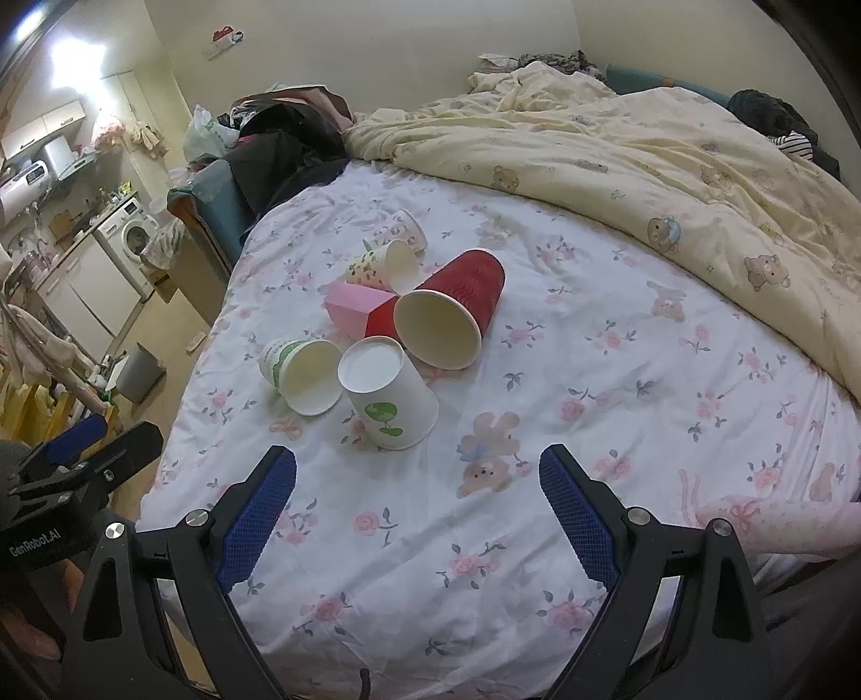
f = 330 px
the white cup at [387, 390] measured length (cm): 9.7
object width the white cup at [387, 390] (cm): 5.4
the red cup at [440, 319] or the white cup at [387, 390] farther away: red cup
